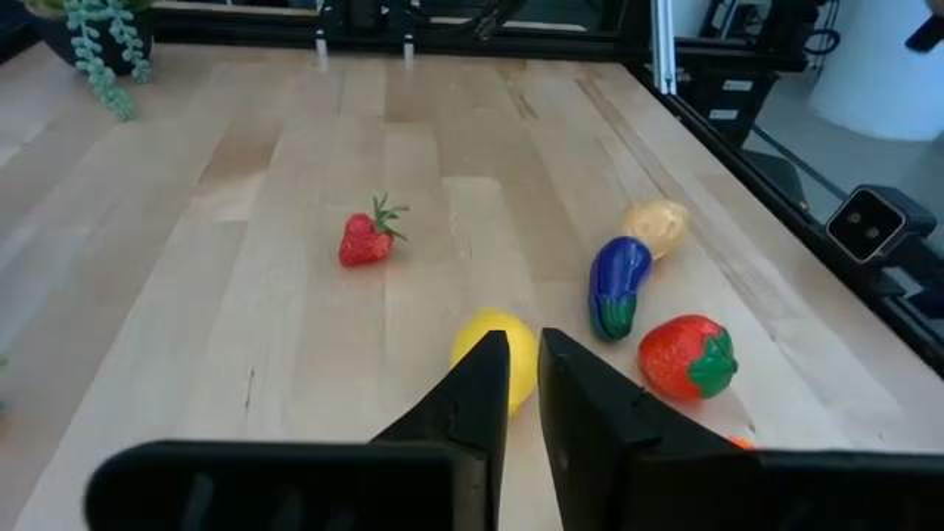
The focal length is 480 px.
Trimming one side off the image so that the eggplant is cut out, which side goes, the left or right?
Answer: right
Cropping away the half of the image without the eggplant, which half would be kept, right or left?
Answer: right
